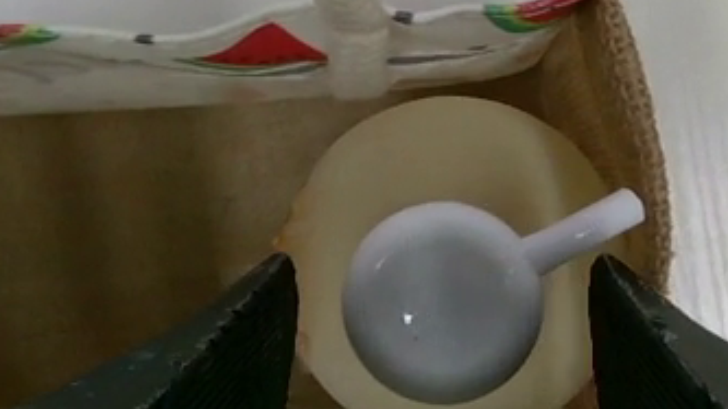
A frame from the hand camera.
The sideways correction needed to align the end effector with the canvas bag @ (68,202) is 13.2 cm to the left.
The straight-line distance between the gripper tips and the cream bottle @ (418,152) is 3.9 cm.
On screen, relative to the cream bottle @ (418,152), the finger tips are lower.
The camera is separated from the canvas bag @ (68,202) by 29.6 cm.
